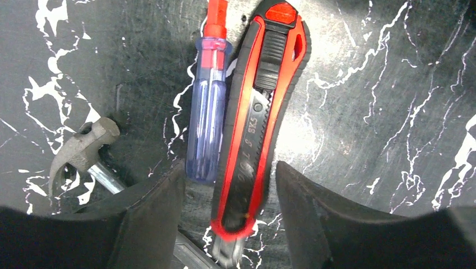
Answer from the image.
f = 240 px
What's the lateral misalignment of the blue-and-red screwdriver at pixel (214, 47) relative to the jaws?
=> 1 cm to the left
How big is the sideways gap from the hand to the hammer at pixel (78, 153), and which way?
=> 10 cm to the left
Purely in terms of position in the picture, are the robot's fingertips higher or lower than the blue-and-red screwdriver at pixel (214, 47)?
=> Lower
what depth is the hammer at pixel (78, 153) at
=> Roughly 16 cm
